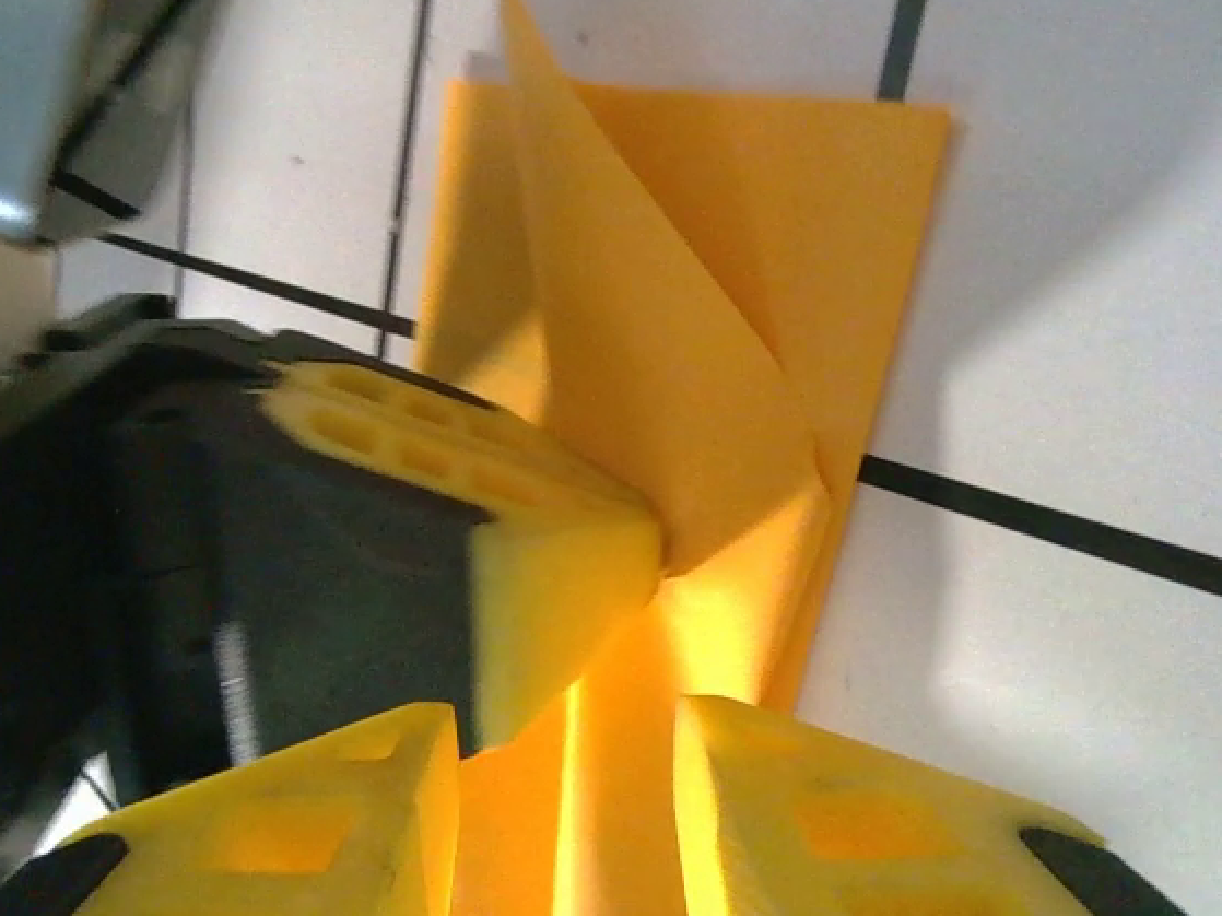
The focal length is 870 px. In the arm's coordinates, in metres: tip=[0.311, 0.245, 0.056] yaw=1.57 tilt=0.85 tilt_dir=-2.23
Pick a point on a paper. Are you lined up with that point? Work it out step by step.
Paper: at (785, 224)
Where the gripper would land if lowered straight down: (760, 664)
Gap right in the picture ≈ 0.006 m
Gap up in the picture ≈ 0.063 m
Picture right, in the arm's axes = (cos(yaw), sin(yaw)) = (cos(1.57), sin(1.57)) = (0.001, 1.000)
Picture up, in the arm's axes = (-sin(yaw), cos(yaw)) = (-1.000, 0.001)
Move = gap right · picture right + gap up · picture up = 0.006 · (0.001, 1.000) + 0.063 · (-1.000, 0.001) = (-0.063, 0.006) m
New position = tip + move = (0.311, 0.245) + (-0.063, 0.006) = (0.248, 0.251) m
Length of the move = √((-0.063)² + 0.006²) = 0.063 m
Lined up (within 0.02 m)? 0.063 ≥ 0.02, so no
